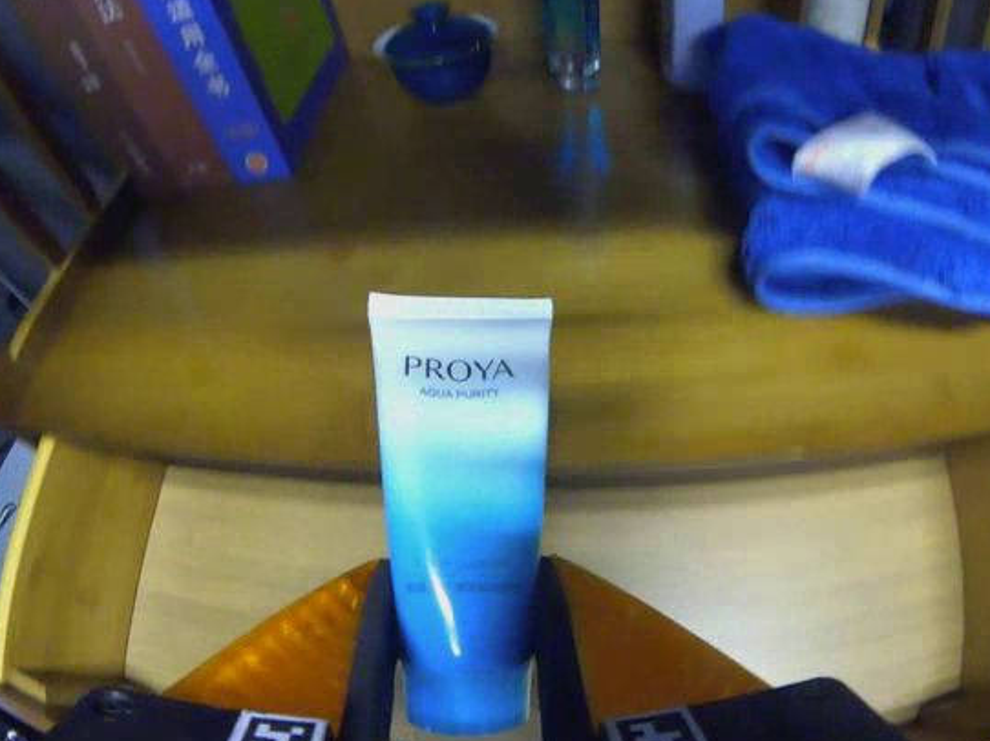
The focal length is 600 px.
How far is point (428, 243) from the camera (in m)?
0.278
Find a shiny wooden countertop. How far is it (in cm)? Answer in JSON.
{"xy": [309, 320], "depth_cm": 25.9}
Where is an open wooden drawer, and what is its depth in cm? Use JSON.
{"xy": [747, 572], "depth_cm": 23.7}
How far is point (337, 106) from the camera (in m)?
0.372
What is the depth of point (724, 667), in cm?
7.8
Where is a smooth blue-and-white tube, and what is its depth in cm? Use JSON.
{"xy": [463, 500], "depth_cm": 11.6}
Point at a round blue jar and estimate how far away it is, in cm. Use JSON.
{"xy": [437, 53], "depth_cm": 30.5}
